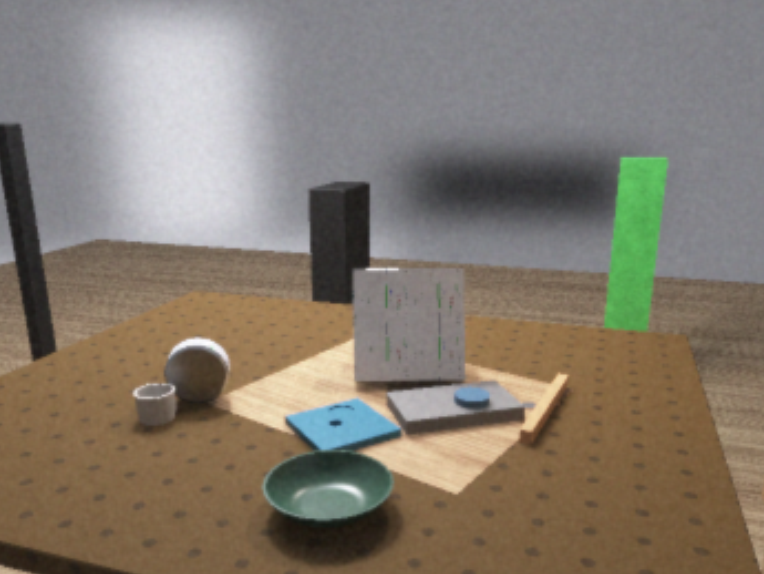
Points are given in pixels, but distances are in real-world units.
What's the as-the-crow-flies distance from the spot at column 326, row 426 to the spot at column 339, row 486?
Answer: 12.7 cm
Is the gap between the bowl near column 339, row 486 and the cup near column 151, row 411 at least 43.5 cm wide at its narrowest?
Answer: nope
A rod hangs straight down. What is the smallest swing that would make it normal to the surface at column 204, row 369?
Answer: 90 deg
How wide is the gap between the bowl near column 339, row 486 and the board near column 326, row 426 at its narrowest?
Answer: 3.7 cm
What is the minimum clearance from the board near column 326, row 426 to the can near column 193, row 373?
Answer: 11.1 cm
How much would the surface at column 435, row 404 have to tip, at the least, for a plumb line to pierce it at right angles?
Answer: 0 deg
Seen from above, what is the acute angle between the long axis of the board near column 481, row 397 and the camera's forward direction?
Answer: 75 deg
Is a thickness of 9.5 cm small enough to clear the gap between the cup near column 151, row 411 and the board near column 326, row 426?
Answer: yep
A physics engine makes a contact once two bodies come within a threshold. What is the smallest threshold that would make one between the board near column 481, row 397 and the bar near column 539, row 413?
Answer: 1.1 cm
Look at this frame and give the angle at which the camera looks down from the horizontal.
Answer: 15 deg
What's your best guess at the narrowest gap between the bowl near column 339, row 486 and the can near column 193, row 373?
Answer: 23.4 cm
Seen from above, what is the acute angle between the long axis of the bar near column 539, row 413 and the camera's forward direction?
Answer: 27 deg
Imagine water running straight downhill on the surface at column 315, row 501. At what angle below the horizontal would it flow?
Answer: 1 deg
